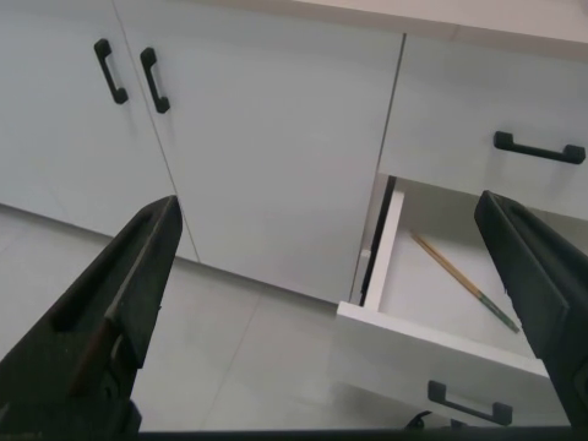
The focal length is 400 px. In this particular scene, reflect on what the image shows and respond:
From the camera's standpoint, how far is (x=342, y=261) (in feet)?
2.74

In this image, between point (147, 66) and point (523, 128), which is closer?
point (523, 128)

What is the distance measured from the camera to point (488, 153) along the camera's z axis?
0.54 metres

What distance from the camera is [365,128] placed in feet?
1.90

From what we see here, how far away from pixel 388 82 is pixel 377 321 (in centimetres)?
29.9

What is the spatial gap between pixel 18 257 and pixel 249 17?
1.05 metres

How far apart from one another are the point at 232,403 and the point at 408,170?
67.0 centimetres

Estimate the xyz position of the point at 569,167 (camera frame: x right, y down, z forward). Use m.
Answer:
(0.359, -0.070, 0.518)

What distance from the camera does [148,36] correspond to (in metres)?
0.57

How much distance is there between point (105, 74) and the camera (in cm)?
62.2

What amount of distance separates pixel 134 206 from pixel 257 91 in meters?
0.49

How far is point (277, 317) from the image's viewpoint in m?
1.05

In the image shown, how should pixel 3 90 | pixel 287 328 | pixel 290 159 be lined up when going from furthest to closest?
1. pixel 287 328
2. pixel 3 90
3. pixel 290 159

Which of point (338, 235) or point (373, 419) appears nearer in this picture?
point (338, 235)

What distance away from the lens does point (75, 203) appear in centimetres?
100.1

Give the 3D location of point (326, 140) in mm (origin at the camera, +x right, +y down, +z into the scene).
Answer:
(49, -123, 615)

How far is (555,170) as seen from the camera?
1.736 feet

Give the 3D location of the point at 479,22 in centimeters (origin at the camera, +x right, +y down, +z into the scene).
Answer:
(19.8, -21.2, 42.8)

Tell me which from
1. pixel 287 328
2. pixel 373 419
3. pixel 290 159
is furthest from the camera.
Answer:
pixel 287 328

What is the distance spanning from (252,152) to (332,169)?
0.14 m

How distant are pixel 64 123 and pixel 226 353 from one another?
622 millimetres

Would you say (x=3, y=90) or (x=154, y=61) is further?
(x=3, y=90)

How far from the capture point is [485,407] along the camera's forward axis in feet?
1.71
